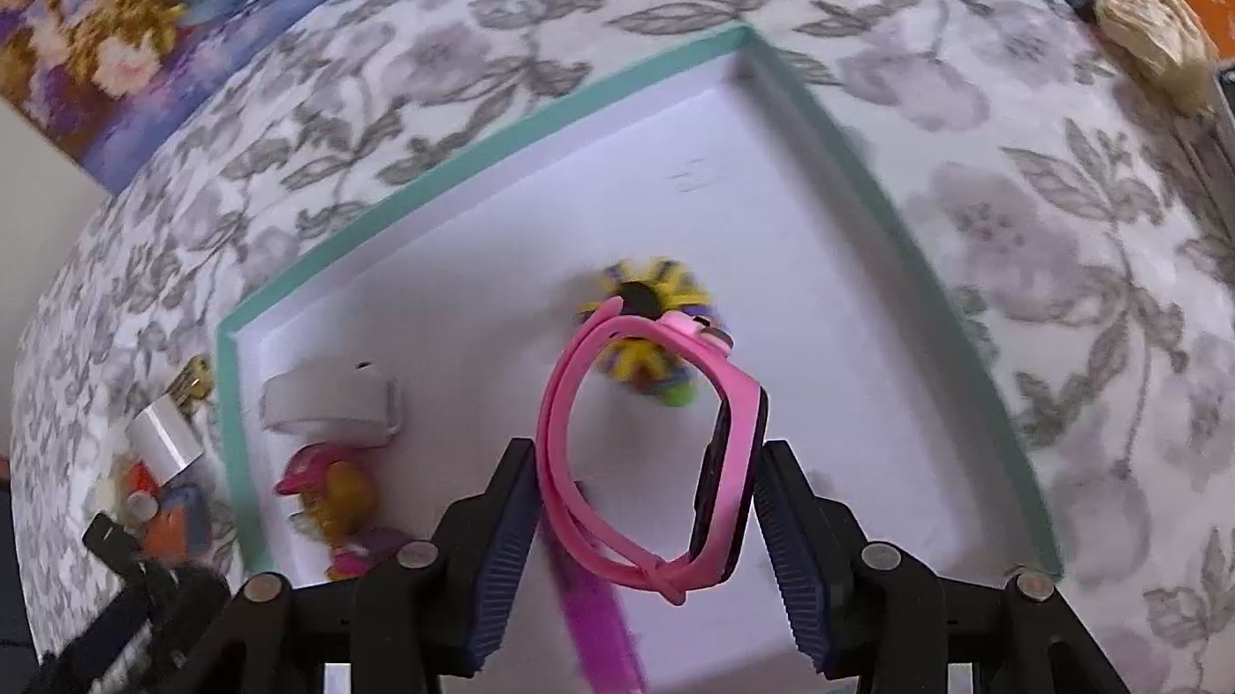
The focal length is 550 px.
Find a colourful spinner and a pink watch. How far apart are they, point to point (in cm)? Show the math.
Colourful spinner: at (664, 286), depth ≈ 15.4 cm
Pink watch: at (723, 489), depth ≈ 10.5 cm
Gap across the image ≈ 4.4 cm
Depth gap = 15.4 - 10.5 = 4.9 cm
Distance = √(gap across the image² + depth gap²) = √(4.4² + 4.9²) = 6.6 cm
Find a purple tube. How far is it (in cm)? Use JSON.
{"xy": [590, 605], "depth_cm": 16.2}
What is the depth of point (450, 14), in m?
0.28
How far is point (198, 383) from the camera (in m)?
0.24
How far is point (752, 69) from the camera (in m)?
0.21
